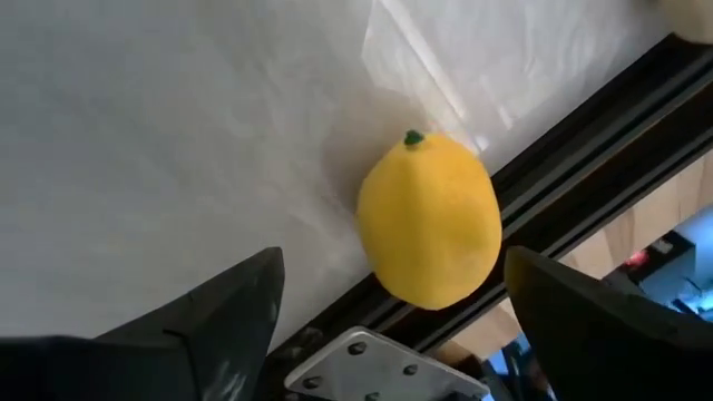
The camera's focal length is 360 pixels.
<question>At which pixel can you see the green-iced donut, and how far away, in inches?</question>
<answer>I can't answer that: there isn't a green-iced donut in the photo.</answer>
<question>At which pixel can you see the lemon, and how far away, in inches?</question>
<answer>429,221, 4 inches</answer>
